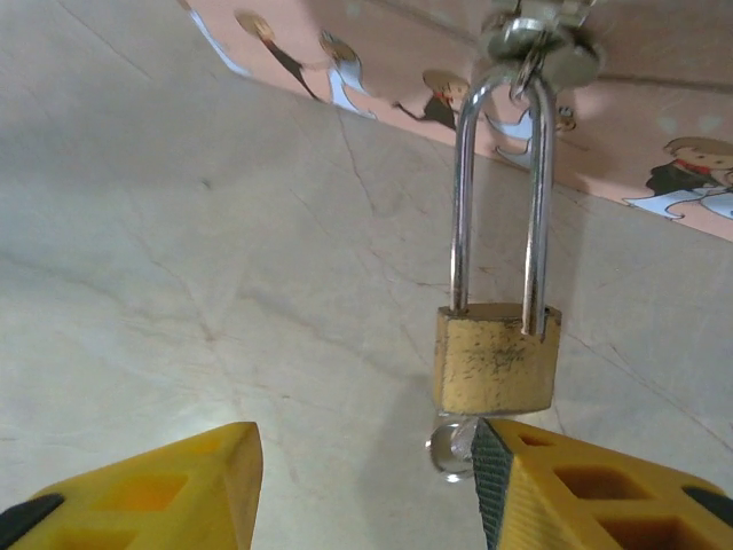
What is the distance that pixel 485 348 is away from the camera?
10.6 cm

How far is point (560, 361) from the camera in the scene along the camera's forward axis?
0.400 feet

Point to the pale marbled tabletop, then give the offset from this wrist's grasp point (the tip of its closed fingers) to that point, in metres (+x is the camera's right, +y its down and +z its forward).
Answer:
(173,229), offset (-0.068, -0.052, 0.066)

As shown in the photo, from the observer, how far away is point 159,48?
18.0 cm

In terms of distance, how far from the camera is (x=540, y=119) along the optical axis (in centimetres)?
8.5

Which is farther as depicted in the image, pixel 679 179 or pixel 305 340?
pixel 305 340

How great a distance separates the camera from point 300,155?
15.4 centimetres

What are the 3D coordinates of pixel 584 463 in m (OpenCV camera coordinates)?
(0.035, 0.030, 0.071)

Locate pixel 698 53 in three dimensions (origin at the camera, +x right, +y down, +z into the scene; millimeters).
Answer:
(52, -34, 69)

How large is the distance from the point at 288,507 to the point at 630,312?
110 mm

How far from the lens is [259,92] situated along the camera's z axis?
0.164 metres

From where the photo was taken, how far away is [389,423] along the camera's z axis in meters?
0.128

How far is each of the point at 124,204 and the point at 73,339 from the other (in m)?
0.052

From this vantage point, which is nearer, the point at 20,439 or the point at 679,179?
the point at 679,179

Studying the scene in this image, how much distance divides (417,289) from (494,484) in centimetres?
6.4

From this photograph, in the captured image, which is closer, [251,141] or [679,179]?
[679,179]

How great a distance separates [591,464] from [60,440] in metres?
0.162

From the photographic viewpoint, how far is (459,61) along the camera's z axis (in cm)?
10.0
